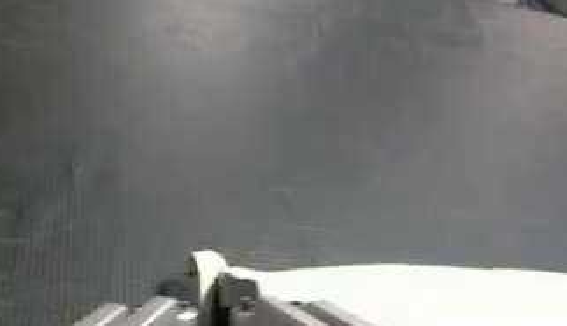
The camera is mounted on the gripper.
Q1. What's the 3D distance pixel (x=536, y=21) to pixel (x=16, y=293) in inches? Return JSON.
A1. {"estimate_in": 21.4}

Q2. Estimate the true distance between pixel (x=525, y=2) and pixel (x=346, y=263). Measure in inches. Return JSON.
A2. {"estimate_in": 127.8}

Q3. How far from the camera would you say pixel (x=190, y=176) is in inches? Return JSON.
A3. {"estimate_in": 10.7}

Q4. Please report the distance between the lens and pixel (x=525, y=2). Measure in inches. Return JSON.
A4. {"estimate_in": 124.5}

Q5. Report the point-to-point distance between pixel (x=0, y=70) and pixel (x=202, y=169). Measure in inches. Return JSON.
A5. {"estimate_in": 4.5}

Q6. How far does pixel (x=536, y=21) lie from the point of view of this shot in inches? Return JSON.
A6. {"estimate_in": 23.2}

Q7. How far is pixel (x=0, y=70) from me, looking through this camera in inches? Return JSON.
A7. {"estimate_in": 10.7}

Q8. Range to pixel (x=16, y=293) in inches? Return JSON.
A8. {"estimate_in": 7.7}

